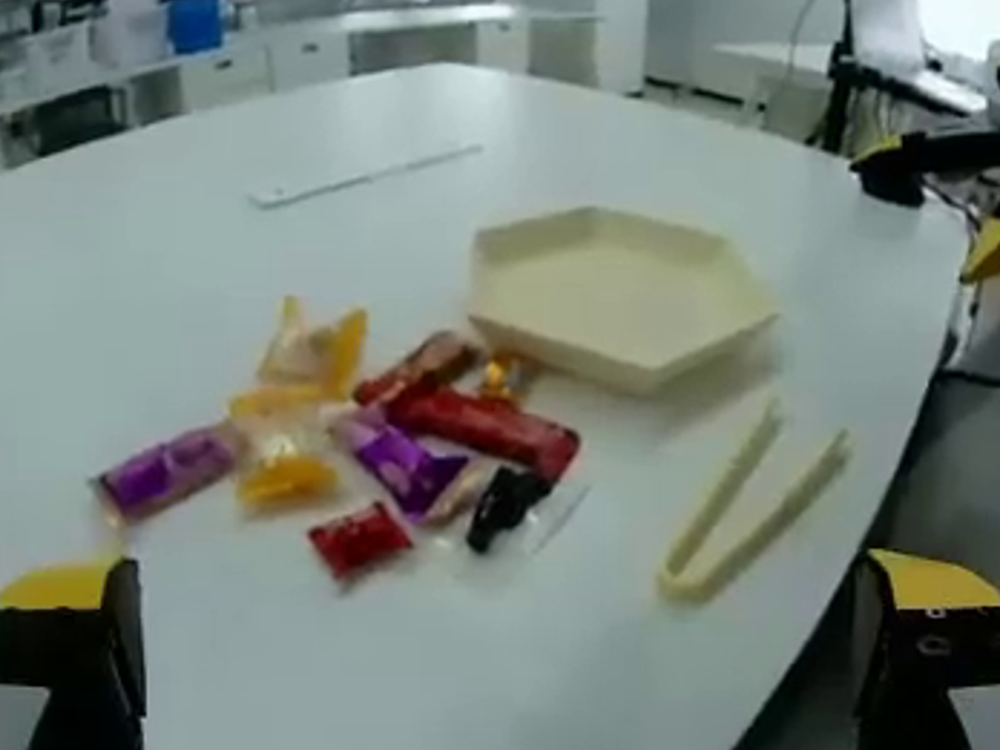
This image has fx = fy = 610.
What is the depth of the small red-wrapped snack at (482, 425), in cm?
31.2
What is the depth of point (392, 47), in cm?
334.1
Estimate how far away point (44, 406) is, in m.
0.310
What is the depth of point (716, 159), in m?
0.750
